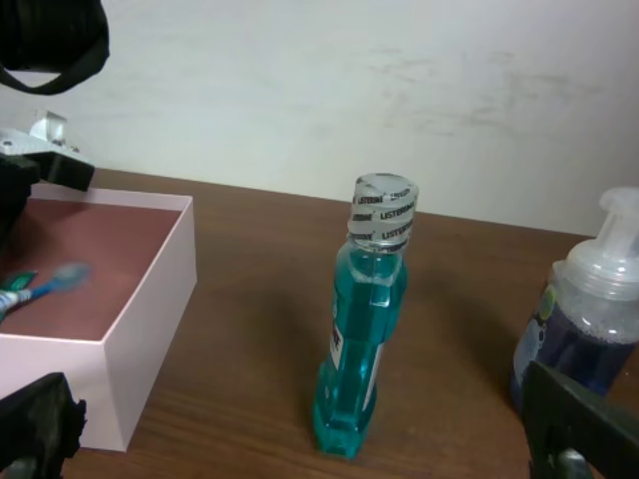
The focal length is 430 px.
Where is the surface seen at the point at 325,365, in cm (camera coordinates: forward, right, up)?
(26.5, 0.3, -7.7)

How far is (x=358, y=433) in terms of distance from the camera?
267 millimetres

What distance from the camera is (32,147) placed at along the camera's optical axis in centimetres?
30.1

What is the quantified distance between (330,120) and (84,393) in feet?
1.50

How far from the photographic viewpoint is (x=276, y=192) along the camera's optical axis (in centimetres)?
64.3

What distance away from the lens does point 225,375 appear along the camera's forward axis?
0.32 metres

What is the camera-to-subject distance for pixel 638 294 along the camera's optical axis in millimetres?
272

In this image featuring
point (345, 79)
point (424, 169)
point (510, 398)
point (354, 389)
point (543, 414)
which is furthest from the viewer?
point (424, 169)

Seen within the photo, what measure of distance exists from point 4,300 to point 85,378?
0.616 ft

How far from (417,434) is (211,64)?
501 mm

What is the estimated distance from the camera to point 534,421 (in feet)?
0.30

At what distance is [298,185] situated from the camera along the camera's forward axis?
0.64 meters

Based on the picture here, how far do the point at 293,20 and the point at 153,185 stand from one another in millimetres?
300

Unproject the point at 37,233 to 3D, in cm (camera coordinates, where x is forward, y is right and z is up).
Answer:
(39.1, -27.1, 0.6)

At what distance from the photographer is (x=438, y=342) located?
1.276 feet

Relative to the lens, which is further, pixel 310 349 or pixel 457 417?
pixel 310 349

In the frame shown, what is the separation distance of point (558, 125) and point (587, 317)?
0.36 m

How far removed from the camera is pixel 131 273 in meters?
0.41

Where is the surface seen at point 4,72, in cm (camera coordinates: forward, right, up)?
(26.3, -20.6, 11.0)

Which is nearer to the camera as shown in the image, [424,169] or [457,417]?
[457,417]

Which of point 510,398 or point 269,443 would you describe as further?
point 510,398

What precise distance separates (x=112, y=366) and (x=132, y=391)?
1.79 inches

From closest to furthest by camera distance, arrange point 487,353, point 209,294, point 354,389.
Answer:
point 354,389 < point 487,353 < point 209,294
